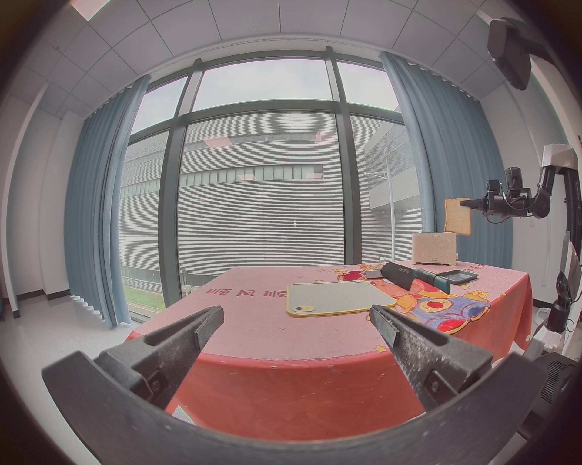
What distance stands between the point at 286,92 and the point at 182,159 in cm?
111.8

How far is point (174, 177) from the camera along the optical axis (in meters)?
1.117

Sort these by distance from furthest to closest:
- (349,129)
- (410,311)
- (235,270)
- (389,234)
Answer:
(389,234)
(349,129)
(235,270)
(410,311)

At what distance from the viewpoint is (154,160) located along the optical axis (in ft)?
3.671

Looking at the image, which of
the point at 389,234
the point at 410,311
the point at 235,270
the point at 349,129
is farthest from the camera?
the point at 389,234

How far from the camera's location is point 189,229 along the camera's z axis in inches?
46.32

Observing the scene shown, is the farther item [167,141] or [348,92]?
[348,92]

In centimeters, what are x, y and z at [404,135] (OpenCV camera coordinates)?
(105.0, -89.4, 111.7)

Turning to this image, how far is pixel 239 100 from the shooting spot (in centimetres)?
115.9

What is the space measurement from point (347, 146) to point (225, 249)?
118.9 cm

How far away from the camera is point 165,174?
1023mm

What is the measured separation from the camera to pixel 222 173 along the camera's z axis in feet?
3.838

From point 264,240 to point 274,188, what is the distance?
0.397 m

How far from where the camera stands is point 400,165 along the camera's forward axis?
1115 mm

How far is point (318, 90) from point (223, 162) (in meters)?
1.102

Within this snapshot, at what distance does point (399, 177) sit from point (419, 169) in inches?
7.29

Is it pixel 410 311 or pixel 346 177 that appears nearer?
pixel 410 311

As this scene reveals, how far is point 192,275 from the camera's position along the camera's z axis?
1.177 meters

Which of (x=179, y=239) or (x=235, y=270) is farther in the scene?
(x=179, y=239)

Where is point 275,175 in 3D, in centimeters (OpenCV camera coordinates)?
(-10.6, -42.9, 116.4)

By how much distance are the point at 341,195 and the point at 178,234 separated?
4.511 ft

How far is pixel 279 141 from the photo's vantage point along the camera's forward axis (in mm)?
1165

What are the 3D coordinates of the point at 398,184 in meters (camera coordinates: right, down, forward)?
(0.884, -0.389, 1.109)
